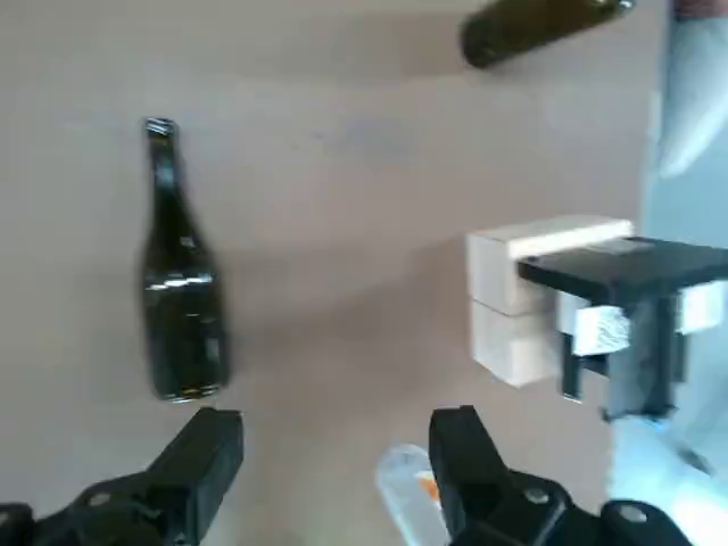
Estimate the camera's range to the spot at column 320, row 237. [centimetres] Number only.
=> 56.1
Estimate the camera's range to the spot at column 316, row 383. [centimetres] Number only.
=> 60.2
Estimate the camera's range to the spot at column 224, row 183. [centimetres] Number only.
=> 51.1
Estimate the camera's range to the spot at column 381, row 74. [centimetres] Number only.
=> 54.4
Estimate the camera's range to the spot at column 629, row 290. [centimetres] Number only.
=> 41.4
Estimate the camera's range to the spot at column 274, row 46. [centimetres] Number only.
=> 49.8
